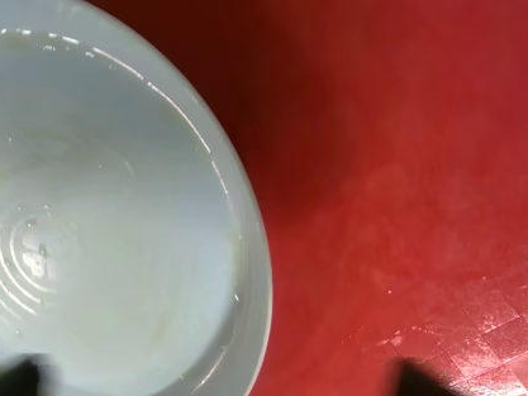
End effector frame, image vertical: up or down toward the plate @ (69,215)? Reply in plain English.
Up.
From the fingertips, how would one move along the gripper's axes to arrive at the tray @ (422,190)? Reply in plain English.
62 mm to the right, 30 mm up and 45 mm forward from the fingertips.
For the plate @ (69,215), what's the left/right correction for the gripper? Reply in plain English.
Maybe 55 mm to the left.
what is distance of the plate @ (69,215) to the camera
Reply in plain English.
That's 155 mm.
